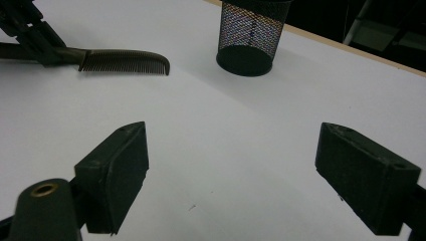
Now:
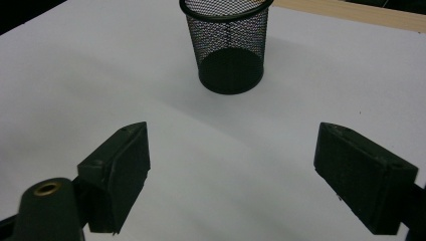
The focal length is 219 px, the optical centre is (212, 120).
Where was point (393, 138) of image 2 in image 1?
[375, 130]
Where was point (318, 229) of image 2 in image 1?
[307, 179]
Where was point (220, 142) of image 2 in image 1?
[228, 104]
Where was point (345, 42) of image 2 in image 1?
[340, 63]
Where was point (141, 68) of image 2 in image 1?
[164, 44]
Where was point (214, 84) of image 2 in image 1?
[229, 64]
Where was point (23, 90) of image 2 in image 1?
hidden
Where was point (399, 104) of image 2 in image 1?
[381, 110]
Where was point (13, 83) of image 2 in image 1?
hidden
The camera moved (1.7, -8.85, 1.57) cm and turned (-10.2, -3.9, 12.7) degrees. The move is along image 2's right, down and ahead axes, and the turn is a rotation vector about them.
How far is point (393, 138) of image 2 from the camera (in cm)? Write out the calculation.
Same point in image 1: (375, 130)
Lens distortion: small
Without the rotation = (375, 130) rotated by (10.2, 3.9, -12.7) degrees = (397, 50)
Parallax in y = 50 - 138 = -88 px
Pixels from centre = 50 - 120 = -70 px
Depth = (focal length * move down - pixels from centre * move ahead) / parallax = (219 * (-8.85) - (-70) * 1.57) / (-88) = (-1938.15 - (-109.9)) / (-88) = -1828.25 / (-88) = 20.8 cm
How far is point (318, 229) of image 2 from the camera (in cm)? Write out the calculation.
Same point in image 1: (307, 179)
Lens distortion: small
Without the rotation = (307, 179) rotated by (10.2, 3.9, -12.7) degrees = (329, 116)
Parallax in y = 116 - 229 = -113 px
Pixels from centre = 116 - 120 = -4 px
Depth = (focal length * move down - pixels from centre * move ahead) / parallax = (219 * (-8.85) - (-4) * 1.57) / (-113) = (-1938.15 - (-6.28)) / (-113) = -1931.87 / (-113) = 17.1 cm
